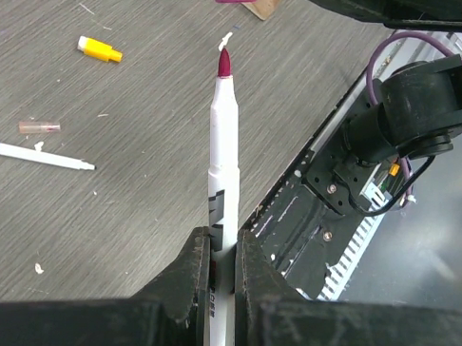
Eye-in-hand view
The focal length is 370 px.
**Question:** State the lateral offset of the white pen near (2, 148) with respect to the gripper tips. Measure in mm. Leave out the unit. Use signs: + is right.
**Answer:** -186

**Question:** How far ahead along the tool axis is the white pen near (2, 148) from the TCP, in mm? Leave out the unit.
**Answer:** 145

